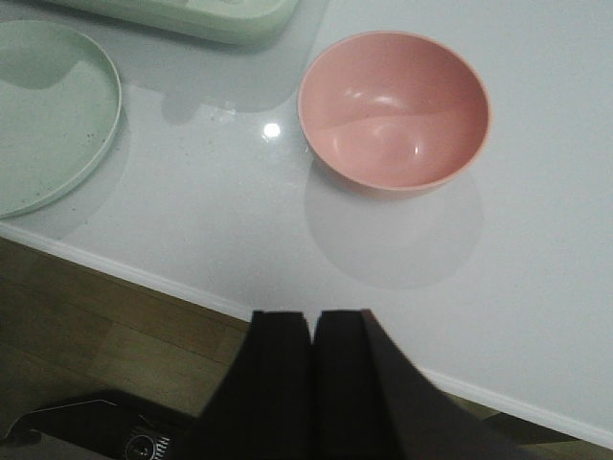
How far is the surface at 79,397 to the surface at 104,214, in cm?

86.9

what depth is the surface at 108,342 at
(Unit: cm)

109.7

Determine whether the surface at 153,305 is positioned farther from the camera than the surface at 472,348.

Yes

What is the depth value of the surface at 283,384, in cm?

8.3

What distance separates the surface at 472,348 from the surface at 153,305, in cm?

93.7

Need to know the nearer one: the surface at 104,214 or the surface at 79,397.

surface at 104,214

